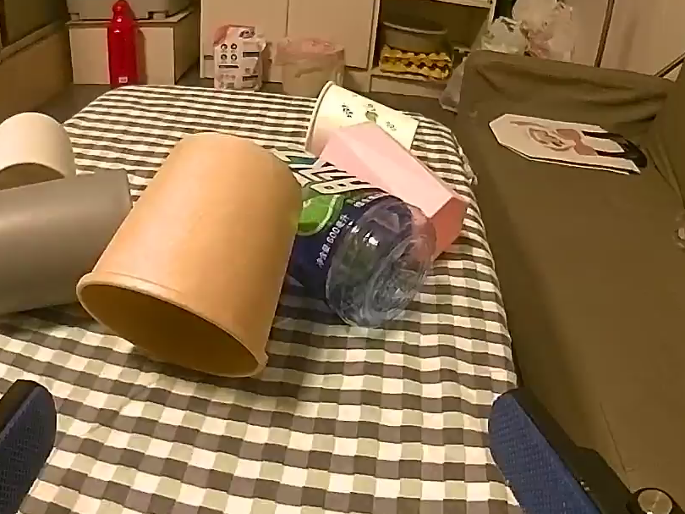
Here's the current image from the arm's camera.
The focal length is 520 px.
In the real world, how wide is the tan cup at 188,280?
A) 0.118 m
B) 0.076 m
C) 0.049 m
B
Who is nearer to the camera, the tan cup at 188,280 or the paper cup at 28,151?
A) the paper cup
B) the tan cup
B
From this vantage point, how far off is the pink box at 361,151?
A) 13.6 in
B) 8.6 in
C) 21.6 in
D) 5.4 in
A
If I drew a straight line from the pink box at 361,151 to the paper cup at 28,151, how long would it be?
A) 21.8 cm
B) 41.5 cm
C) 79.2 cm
A
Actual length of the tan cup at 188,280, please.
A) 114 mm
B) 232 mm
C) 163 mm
A
